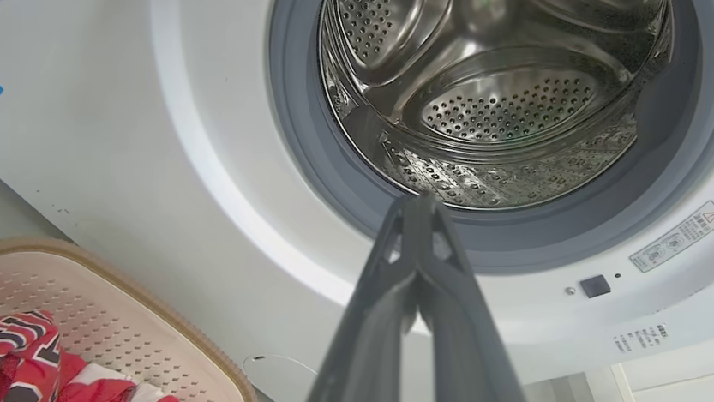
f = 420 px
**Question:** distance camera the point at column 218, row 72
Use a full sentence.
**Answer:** The range from the camera to the point at column 218, row 72 is 358 millimeters.

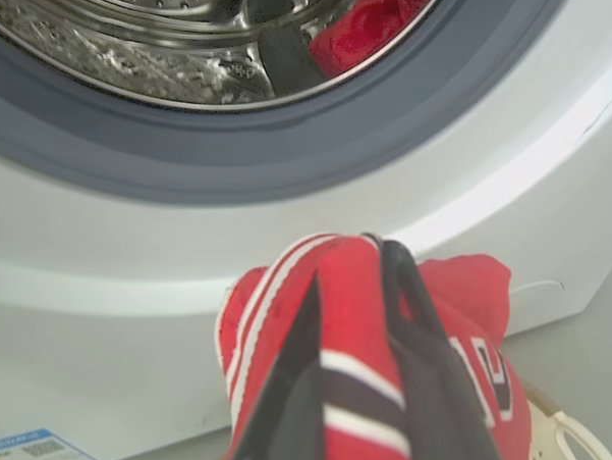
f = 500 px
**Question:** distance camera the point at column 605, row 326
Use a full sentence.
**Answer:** The range from the camera to the point at column 605, row 326 is 568 millimeters.

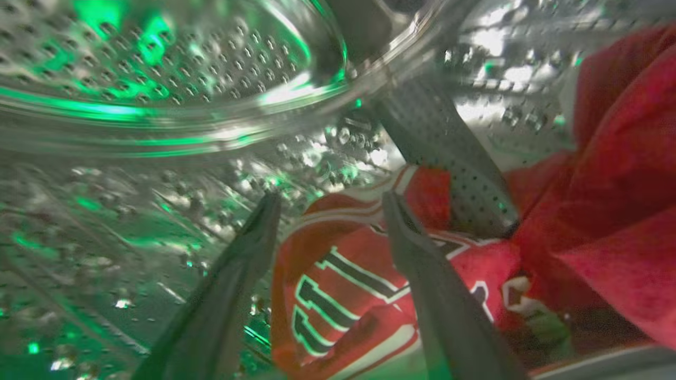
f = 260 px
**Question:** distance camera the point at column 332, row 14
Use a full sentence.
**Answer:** The range from the camera to the point at column 332, row 14 is 256 millimeters.

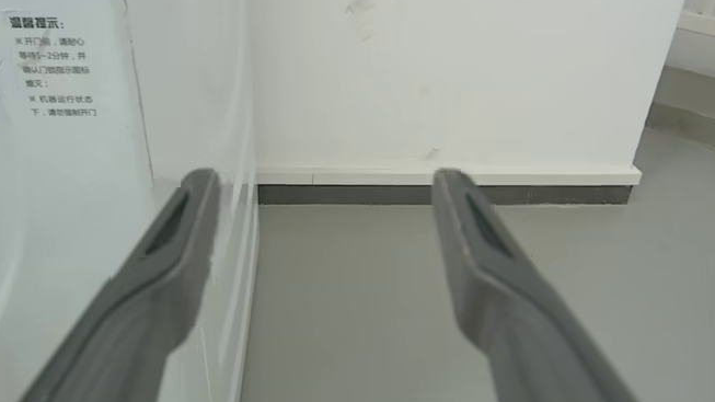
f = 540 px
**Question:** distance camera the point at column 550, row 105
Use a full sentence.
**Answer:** The range from the camera to the point at column 550, row 105 is 938 millimeters.

